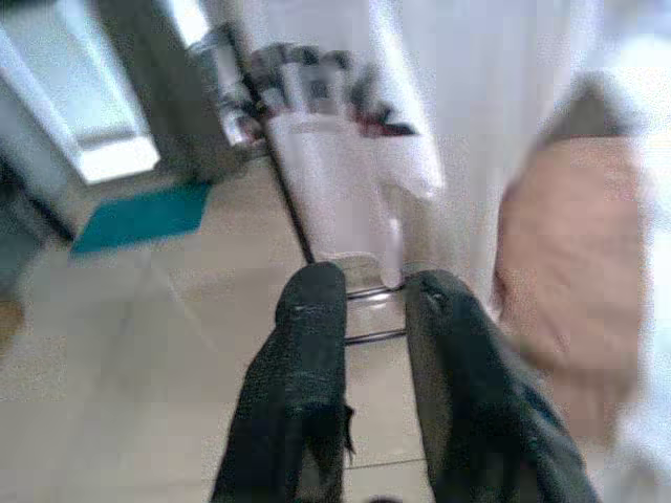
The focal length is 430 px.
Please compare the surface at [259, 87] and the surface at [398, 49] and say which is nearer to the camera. the surface at [398, 49]
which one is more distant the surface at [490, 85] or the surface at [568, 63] the surface at [490, 85]
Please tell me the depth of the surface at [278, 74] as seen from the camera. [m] approx. 0.673m
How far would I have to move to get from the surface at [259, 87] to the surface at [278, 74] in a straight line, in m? approx. 0.039m
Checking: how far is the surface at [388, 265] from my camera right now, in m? approx. 0.790m
